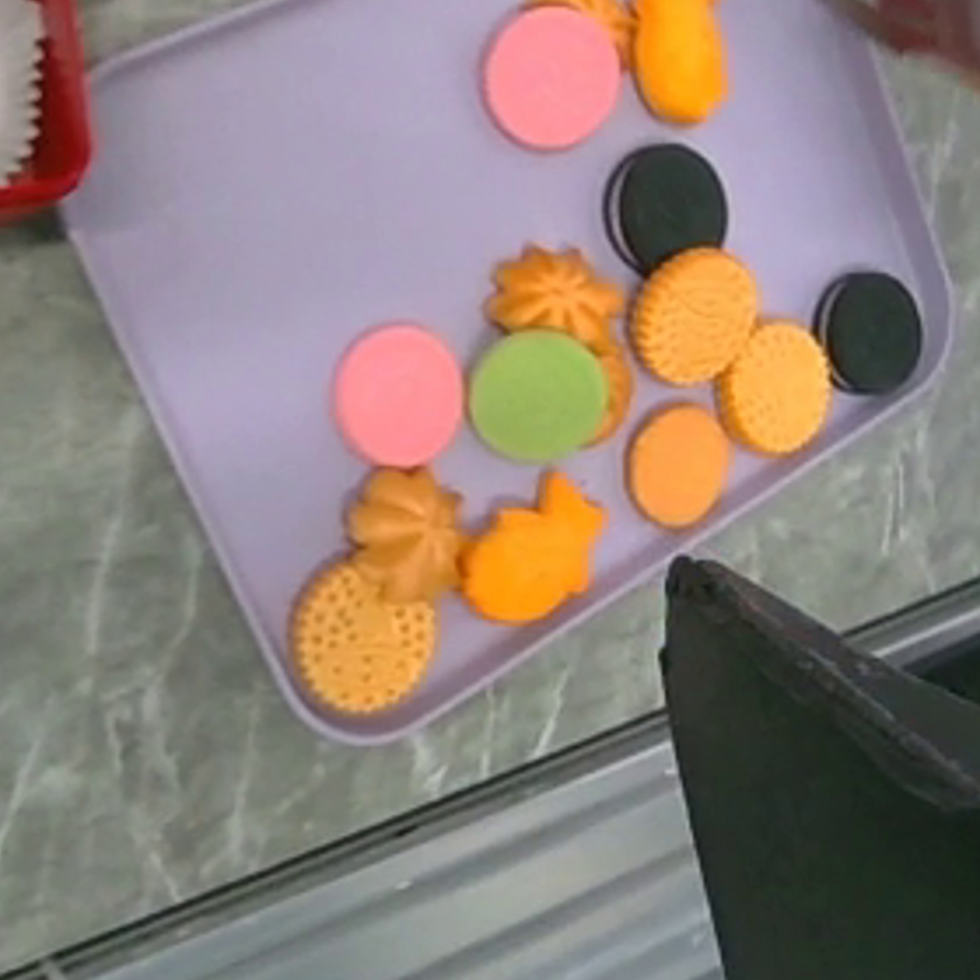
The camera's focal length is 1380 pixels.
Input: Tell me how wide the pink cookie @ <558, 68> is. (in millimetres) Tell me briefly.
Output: The pink cookie @ <558, 68> has a width of 46 millimetres.
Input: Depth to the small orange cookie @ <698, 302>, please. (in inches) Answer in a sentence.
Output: From the lens, the small orange cookie @ <698, 302> is about 18.0 inches away.
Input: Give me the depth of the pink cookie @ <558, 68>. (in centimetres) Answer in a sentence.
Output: The pink cookie @ <558, 68> has a depth from the camera of 44.0 centimetres.
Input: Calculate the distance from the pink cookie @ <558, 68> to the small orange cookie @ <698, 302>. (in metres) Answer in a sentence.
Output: The actual distance between the pink cookie @ <558, 68> and the small orange cookie @ <698, 302> is close to 0.091 metres.
